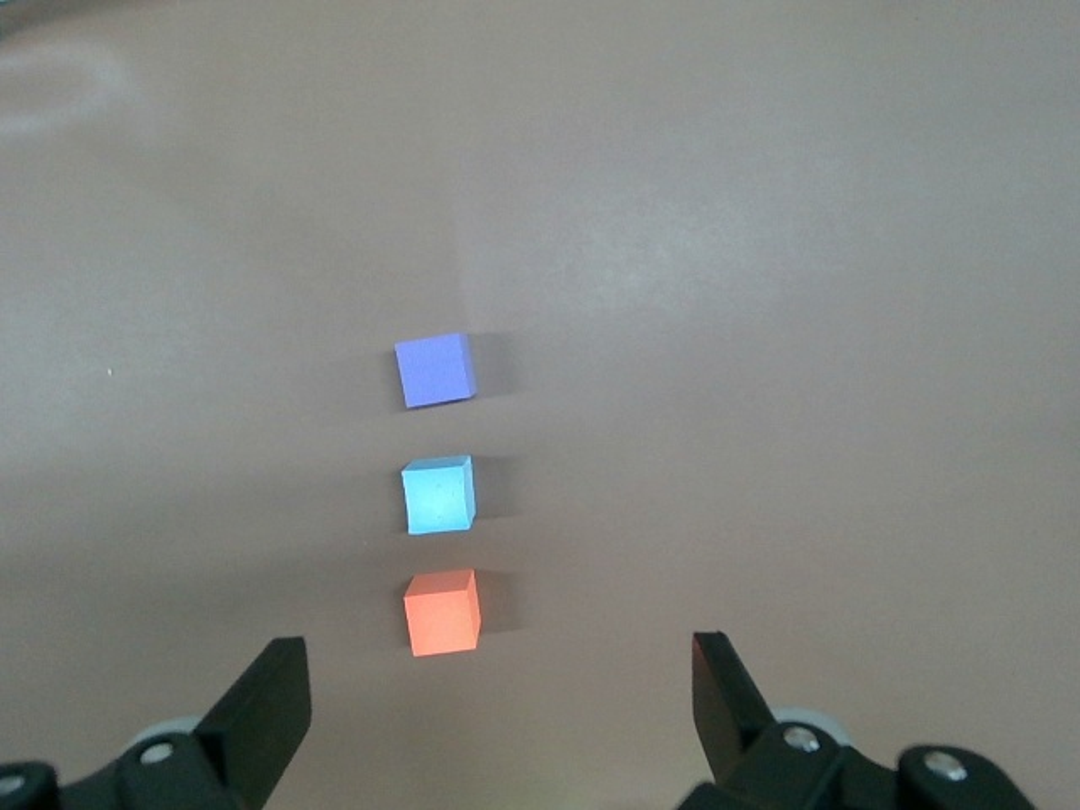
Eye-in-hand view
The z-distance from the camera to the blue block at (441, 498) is 60.4 centimetres.
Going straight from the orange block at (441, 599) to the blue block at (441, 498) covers 10.2 centimetres.
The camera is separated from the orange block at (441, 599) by 62.5 centimetres.
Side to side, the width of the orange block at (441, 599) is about 6.8 centimetres.
